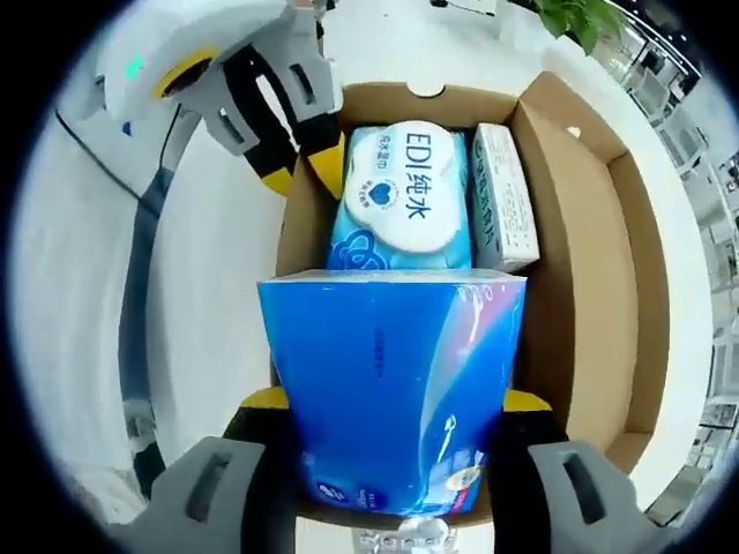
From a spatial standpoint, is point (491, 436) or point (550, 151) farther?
point (550, 151)

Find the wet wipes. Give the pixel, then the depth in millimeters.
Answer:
[404,191], 146 millimeters

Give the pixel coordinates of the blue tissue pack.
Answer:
(390, 387)

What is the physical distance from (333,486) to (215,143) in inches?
16.18

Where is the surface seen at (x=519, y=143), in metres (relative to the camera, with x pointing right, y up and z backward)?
(0.102, 0.106, -0.146)

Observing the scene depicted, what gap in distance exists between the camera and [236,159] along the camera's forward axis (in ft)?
0.780

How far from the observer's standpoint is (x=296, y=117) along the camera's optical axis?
10.2 centimetres

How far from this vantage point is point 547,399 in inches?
4.28

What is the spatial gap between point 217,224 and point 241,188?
0.049 meters

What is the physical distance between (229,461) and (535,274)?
181 millimetres

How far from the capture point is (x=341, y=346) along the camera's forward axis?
75 millimetres

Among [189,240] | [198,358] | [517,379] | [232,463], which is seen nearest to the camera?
[232,463]

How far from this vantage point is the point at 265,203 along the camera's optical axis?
220mm

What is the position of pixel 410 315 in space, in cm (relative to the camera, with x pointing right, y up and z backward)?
(0.7, -1.0, -7.2)

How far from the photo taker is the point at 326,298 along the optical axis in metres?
0.076

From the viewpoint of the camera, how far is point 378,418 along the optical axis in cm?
7.2

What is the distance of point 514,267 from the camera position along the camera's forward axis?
5.72 inches

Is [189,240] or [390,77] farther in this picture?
[390,77]

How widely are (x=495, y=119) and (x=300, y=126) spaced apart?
0.503ft

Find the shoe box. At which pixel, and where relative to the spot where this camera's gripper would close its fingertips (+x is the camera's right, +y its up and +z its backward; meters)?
[583, 231], offset (0.112, 0.087, 0.014)
